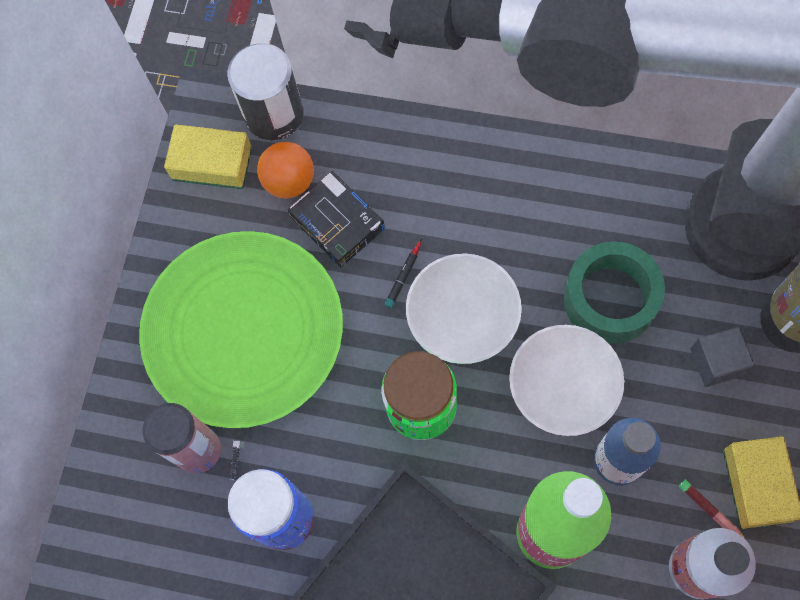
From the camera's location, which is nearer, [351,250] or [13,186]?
[13,186]

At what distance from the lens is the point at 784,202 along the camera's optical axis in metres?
1.061

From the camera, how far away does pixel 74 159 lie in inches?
48.60

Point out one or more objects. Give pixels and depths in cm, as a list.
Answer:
- can [181,438]: 104.9 cm
- bolt [235,457]: 116.7 cm

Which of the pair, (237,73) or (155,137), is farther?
(155,137)

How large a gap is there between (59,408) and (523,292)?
0.597 meters

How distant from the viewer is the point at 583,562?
112.2 centimetres

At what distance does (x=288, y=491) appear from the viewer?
100.9 centimetres

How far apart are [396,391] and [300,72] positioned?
997mm

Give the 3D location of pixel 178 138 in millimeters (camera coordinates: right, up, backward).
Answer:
(-266, 194, -1260)

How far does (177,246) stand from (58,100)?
215 millimetres

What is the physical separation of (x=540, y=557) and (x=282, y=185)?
0.509 meters

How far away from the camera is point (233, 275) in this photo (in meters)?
1.239

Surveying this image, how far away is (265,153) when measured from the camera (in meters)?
1.227

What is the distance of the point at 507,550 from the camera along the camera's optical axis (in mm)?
1116

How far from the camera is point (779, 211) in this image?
1063mm

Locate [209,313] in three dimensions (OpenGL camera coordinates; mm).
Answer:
(-223, -16, -1226)
